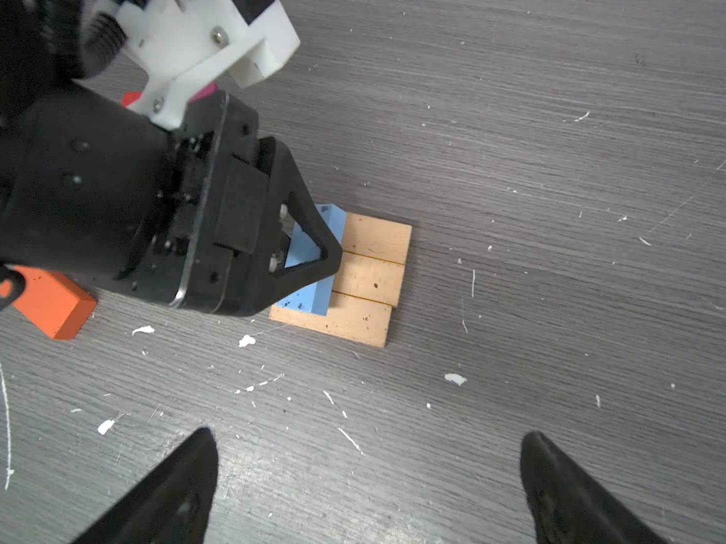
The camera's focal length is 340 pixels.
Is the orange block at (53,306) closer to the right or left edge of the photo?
left
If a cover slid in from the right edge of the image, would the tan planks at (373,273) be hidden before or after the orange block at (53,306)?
before
